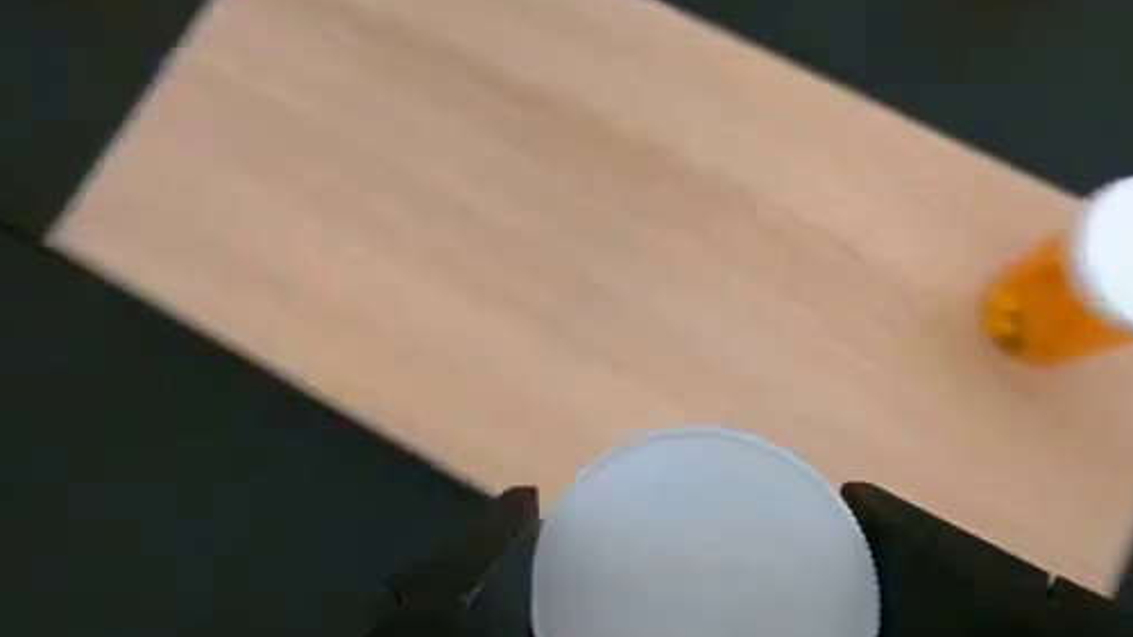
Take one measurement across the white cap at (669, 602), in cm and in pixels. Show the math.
Physical span ≈ 4.3 cm
Edges: (533, 602), (878, 602)
Span in pixels = 878 − 533 = 345 px
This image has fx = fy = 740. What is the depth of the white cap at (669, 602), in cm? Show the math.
Distance = focal length × physical span / span in pixels = 740 × 4.3 / 345 = 9.2 cm
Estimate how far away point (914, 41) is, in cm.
32.9
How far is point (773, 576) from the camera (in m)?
0.09
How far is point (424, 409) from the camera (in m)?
0.26
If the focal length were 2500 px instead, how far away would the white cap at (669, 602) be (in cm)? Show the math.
Distance = focal length × physical span / span in pixels = 2500 × 4.3 / 345 = 31.2 cm
